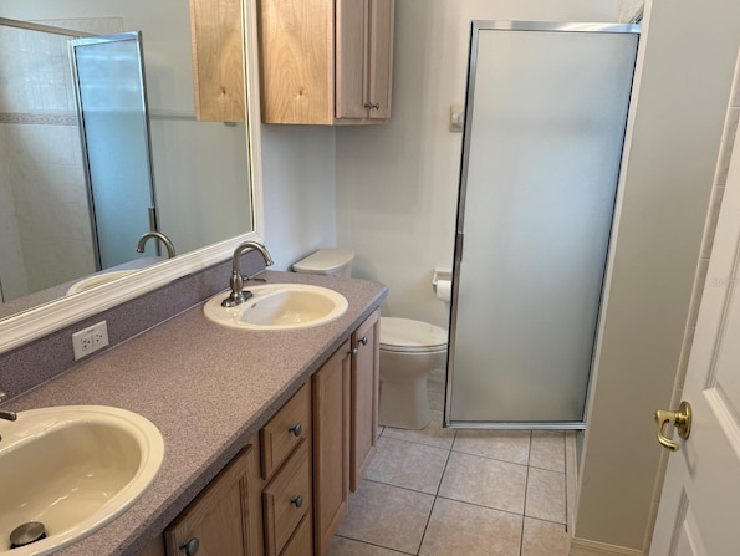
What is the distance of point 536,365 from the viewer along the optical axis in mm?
2599

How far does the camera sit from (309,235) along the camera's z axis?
282cm

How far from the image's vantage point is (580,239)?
239cm

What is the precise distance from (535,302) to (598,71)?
3.19 ft

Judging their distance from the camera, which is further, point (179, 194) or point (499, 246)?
point (499, 246)

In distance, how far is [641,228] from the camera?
5.57ft

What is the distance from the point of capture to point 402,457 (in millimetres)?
2592

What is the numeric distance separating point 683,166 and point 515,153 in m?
0.78

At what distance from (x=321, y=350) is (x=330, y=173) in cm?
170

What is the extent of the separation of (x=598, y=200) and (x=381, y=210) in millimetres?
1163

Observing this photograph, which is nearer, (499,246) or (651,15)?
(651,15)

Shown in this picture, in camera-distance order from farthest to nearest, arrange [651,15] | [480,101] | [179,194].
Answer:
[480,101]
[179,194]
[651,15]

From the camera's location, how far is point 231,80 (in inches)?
79.8

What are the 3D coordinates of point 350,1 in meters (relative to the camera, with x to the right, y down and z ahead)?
(-0.08, -1.04, 2.12)

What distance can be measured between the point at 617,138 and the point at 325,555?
1.95 metres

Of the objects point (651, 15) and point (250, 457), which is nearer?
point (250, 457)

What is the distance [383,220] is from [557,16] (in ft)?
4.23

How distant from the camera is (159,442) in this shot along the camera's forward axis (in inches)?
41.5

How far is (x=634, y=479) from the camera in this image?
6.28 feet

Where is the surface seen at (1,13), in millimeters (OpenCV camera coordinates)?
(-804, -578, 1214)

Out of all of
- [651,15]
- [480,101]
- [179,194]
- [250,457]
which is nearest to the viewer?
[250,457]

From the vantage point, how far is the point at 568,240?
7.84ft

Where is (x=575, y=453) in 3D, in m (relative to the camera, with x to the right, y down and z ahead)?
(0.95, 0.81, 2.62)
